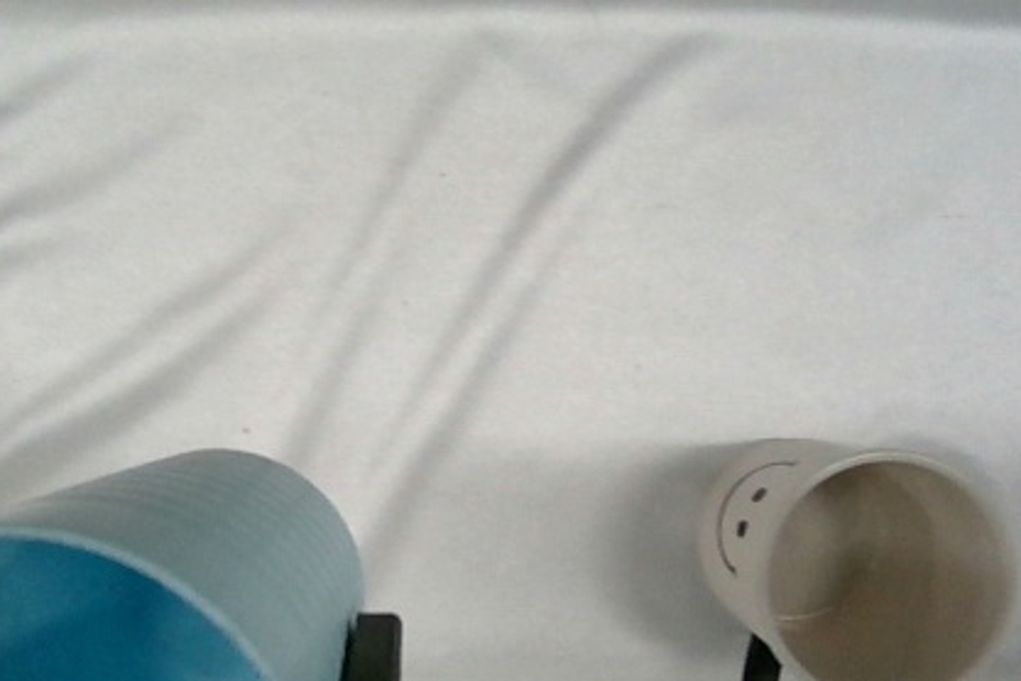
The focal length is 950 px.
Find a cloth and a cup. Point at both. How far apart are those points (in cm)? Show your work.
Cloth: pixel (478, 221), depth ≈ 42.3 cm
Cup: pixel (865, 559), depth ≈ 41.7 cm
Offset in the image plane ≈ 22.7 cm
Depth offset = 42.3 − 41.7 = 0.6 cm
Distance = √(offset in the image plane² + depth offset²) = √(22.7² + 0.6²) = 22.7 cm
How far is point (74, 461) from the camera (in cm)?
42.3
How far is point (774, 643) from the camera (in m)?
0.339
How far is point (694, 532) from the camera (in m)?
0.421
